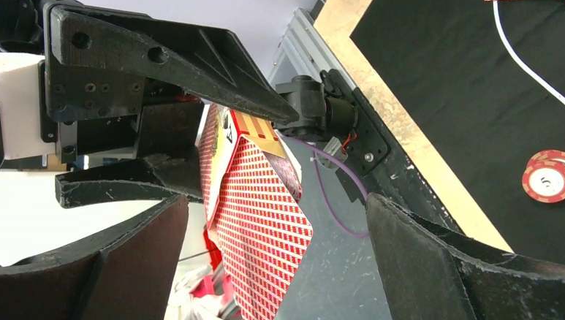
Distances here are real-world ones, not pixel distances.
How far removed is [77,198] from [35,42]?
0.105 metres

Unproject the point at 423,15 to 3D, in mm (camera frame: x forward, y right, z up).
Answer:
(435, 193, 198)

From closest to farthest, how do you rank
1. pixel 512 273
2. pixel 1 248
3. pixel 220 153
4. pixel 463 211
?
pixel 512 273 < pixel 220 153 < pixel 463 211 < pixel 1 248

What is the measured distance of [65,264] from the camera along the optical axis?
0.065m

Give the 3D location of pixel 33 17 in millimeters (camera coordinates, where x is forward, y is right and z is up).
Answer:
(196, -157, 90)

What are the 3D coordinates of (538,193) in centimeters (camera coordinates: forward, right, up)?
(31.1, 25.0, -3.3)

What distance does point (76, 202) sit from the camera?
0.621 feet

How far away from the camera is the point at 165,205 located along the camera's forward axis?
122 mm

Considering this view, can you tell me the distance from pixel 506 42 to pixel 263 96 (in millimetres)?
323

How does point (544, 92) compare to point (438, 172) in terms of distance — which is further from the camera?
point (438, 172)

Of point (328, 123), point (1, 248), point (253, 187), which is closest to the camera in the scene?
point (253, 187)

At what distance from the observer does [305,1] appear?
2.193 ft

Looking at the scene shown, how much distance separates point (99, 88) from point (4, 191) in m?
2.898

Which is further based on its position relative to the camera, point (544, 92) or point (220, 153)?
point (544, 92)

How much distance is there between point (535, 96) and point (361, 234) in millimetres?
292

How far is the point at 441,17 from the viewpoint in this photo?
413 millimetres

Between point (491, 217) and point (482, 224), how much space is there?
0.047 ft

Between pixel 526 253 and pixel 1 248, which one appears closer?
pixel 526 253

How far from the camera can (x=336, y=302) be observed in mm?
560

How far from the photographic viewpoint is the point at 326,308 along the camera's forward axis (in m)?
0.583

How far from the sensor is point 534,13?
1.079 feet

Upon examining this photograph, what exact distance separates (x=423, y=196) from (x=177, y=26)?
1.232ft

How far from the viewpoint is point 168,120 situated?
218 mm
